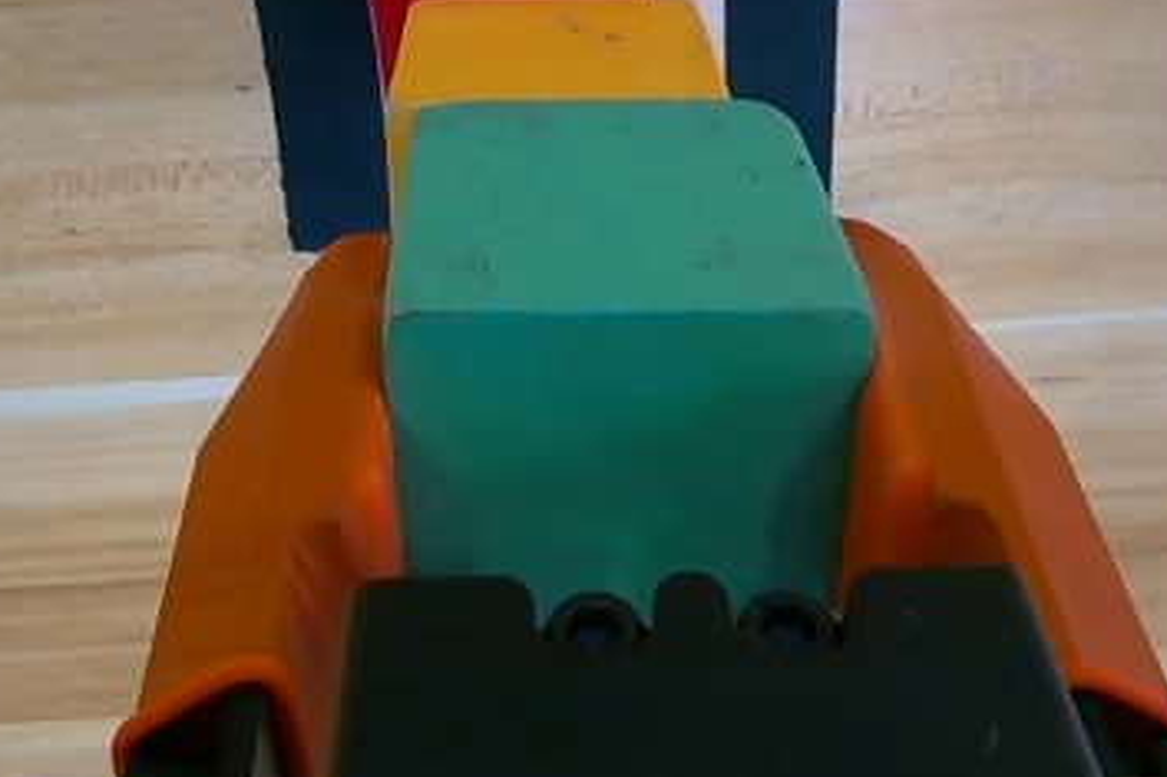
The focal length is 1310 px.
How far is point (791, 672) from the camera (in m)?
0.071
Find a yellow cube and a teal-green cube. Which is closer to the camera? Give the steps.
Yellow cube: pixel (639, 44), depth ~ 17.2 cm
Teal-green cube: pixel (633, 338), depth ~ 10.5 cm
Comparison: 10.5 < 17.2
Answer: teal-green cube
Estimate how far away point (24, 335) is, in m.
0.257
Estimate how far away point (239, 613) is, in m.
0.089
